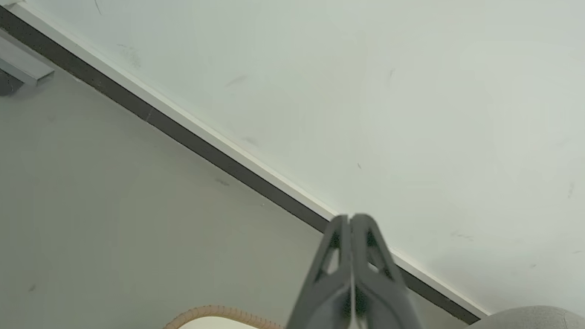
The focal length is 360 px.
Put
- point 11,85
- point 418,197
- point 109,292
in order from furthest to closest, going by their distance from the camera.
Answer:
point 418,197 > point 11,85 > point 109,292

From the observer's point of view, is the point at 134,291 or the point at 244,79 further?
the point at 244,79

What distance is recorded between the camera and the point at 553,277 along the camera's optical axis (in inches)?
30.20

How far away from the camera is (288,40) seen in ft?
2.060

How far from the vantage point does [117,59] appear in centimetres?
71.6

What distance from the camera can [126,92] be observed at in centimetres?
73.9

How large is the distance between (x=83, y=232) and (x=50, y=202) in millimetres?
63

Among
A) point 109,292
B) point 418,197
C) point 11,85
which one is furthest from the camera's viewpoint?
point 418,197

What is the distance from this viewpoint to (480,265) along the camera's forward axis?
31.30 inches

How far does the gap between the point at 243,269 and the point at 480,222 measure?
0.503m

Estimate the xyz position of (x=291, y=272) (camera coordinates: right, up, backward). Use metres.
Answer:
(-0.001, -0.215, -0.719)

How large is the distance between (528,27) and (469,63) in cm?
9.8

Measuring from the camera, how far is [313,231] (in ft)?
2.719

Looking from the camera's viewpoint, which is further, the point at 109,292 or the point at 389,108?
the point at 389,108

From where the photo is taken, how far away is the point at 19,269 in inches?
19.29

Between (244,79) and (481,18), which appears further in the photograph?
(244,79)

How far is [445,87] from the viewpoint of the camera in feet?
1.989

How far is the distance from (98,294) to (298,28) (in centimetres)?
49.4

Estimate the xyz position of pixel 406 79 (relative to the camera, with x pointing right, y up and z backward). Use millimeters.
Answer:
(196, 146, -615)

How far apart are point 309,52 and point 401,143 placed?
234 mm

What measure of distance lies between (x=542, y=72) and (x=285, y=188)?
1.710ft

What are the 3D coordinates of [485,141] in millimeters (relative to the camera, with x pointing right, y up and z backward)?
(358, 44, -638)

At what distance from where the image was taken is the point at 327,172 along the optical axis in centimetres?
75.0
